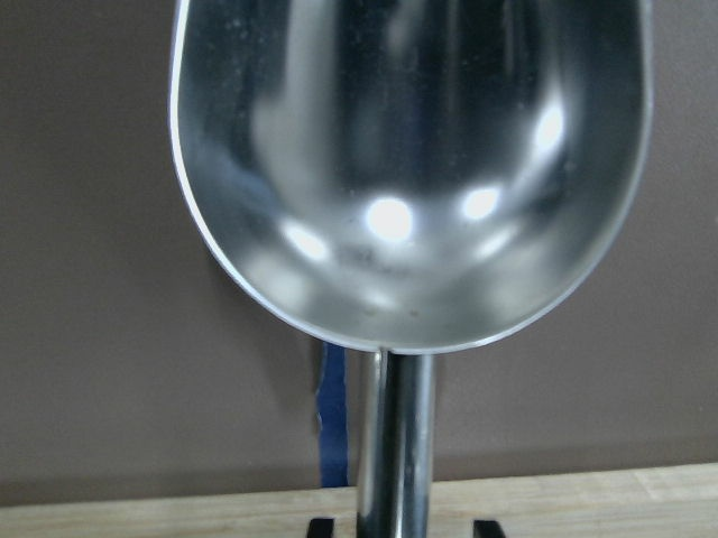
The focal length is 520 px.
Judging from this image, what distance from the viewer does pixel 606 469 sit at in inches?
7.61

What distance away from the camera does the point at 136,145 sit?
0.145 meters

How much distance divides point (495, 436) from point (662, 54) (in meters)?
0.132

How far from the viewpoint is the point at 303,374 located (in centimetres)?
17.2

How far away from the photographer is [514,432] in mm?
185

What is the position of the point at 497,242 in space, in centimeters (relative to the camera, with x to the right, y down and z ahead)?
(3.7, -0.7, 13.9)

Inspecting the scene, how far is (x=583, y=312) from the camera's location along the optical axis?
17.0cm

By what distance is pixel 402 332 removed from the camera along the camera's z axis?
0.402 feet

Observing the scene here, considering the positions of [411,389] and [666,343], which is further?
[666,343]

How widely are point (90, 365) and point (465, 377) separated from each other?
0.404 feet

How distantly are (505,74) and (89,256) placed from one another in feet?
0.427

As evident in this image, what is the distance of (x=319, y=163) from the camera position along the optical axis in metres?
0.138

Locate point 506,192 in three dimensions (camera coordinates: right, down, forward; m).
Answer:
(0.040, -0.020, 0.141)

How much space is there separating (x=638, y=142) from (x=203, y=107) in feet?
0.358

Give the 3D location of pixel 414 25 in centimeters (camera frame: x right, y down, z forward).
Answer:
(1.4, -6.3, 13.5)

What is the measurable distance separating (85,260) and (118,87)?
2.04 inches

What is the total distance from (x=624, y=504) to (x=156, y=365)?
0.167 meters

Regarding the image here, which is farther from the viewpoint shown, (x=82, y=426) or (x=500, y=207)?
(x=82, y=426)

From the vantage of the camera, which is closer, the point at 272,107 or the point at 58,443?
the point at 272,107

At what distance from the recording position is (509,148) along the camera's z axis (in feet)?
0.464

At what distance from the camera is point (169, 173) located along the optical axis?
14.8cm
